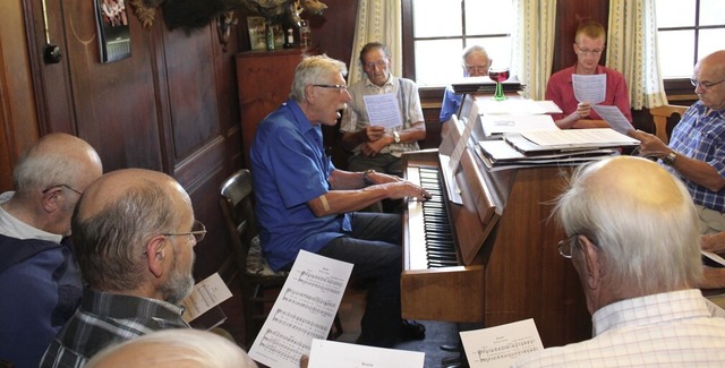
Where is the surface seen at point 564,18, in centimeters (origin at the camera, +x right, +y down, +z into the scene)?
(132, -108, 514)

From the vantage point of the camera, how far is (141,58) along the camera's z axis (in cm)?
322

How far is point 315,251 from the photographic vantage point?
124 inches

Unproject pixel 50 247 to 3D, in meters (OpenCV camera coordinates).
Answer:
(-0.80, 0.16, 2.02)

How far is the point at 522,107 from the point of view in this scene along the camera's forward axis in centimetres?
316

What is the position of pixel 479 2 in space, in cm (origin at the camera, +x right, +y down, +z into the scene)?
(79, -122, 531)

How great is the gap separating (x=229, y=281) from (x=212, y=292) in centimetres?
216

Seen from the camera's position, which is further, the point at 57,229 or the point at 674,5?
the point at 674,5

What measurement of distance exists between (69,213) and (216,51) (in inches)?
90.3

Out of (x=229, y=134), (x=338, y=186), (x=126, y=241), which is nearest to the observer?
(x=126, y=241)

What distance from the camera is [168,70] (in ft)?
11.6

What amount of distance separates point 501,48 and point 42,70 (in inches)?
142

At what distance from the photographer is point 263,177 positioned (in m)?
3.18

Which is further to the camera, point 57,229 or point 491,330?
point 57,229

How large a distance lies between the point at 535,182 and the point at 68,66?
4.98 feet

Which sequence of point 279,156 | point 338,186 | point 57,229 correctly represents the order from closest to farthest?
point 57,229, point 279,156, point 338,186

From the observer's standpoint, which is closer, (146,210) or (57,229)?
(146,210)

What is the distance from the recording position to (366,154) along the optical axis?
4617 mm

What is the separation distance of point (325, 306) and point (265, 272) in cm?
91

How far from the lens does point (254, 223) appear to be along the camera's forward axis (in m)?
3.37

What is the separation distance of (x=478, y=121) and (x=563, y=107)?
1500 millimetres

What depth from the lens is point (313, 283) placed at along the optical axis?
2.29 m

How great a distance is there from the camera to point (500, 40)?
17.6ft
